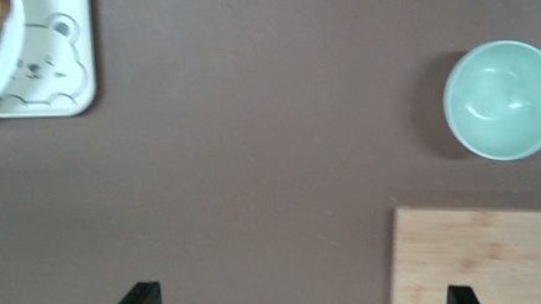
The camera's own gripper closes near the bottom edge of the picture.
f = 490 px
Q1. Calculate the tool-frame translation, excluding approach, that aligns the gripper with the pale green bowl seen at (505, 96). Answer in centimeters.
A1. It's 19.3 centimeters right and 4.4 centimeters up.

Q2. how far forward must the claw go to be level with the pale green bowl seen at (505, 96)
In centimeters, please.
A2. Around 36.5 centimeters to go.

